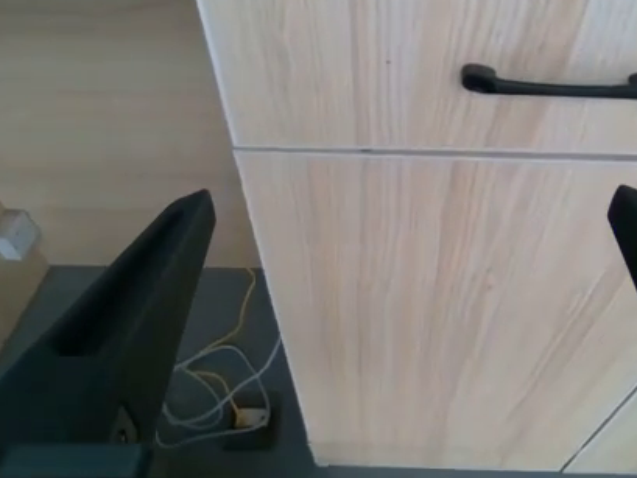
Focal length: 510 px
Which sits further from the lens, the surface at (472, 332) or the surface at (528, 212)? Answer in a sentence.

Measured from the camera, the farther of the surface at (528, 212) and the surface at (472, 332) is the surface at (472, 332).

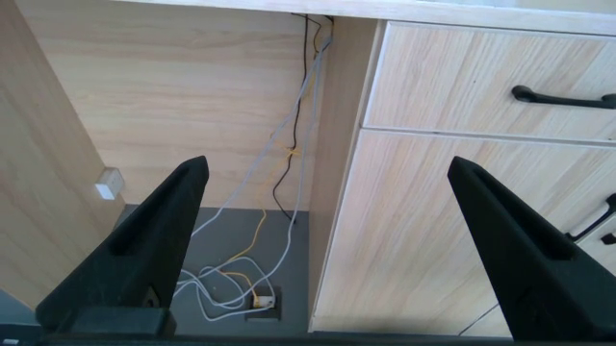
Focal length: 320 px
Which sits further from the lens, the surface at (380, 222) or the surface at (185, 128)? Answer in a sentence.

Measured from the camera, the farther of the surface at (185, 128) and the surface at (380, 222) is the surface at (185, 128).

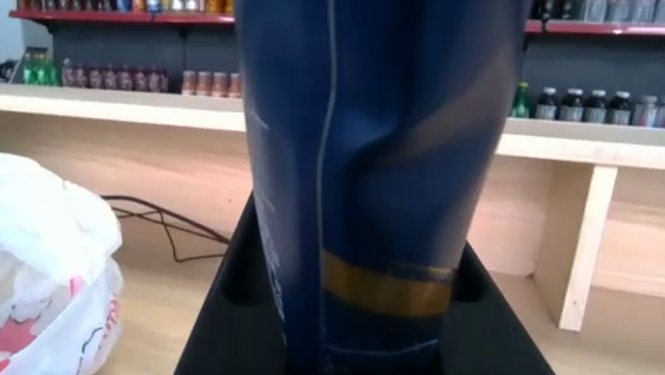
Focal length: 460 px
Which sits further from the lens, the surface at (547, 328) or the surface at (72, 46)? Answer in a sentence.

Measured from the camera, the farther of the surface at (72, 46) and the surface at (547, 328) is the surface at (72, 46).

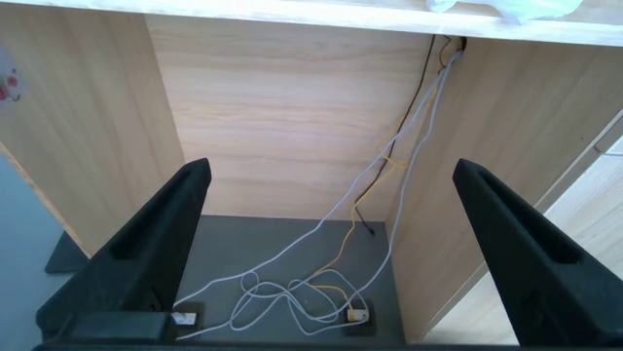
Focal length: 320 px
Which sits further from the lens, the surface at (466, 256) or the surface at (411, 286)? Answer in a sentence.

Measured from the camera, the farther of the surface at (411, 286) and the surface at (466, 256) is the surface at (411, 286).

